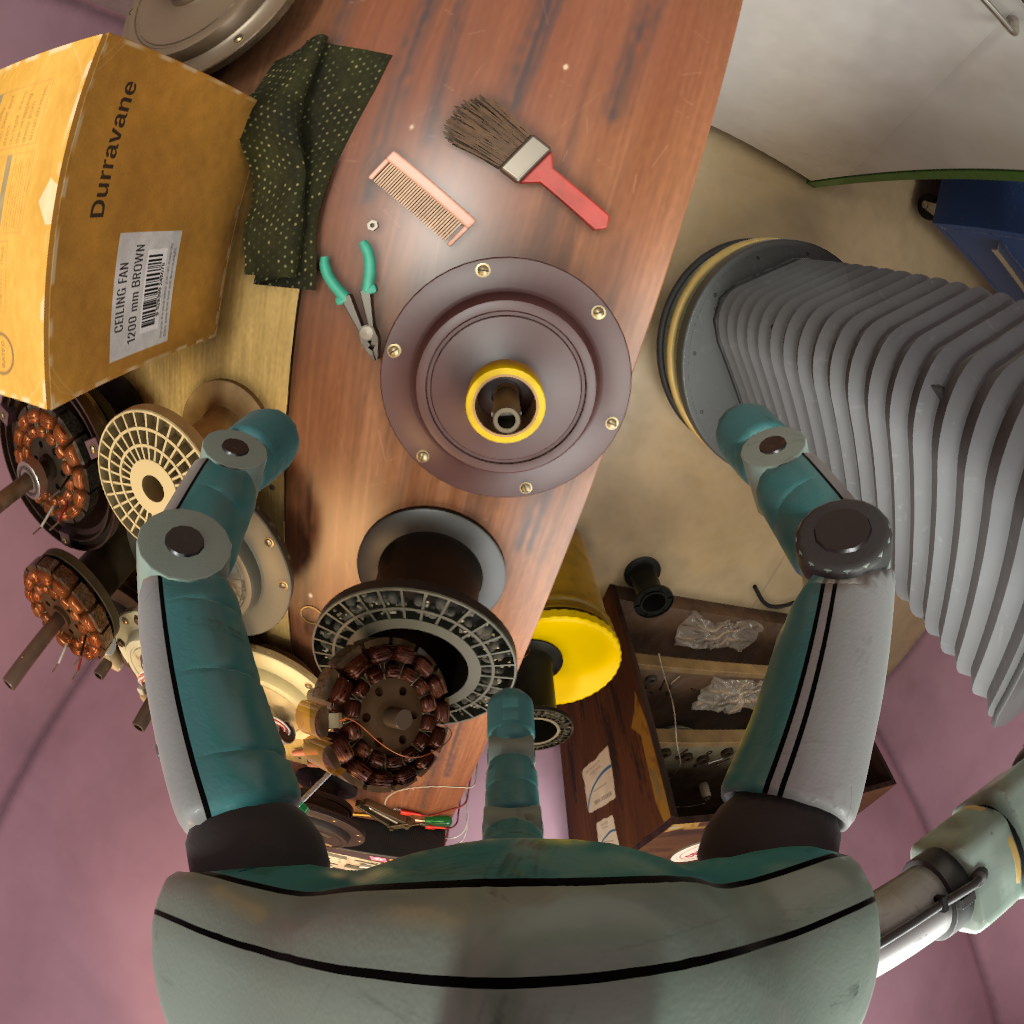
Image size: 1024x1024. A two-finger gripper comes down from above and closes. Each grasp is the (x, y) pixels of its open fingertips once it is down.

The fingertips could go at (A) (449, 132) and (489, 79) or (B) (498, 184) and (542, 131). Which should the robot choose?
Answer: B

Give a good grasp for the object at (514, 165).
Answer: [[504, 195], [555, 134]]

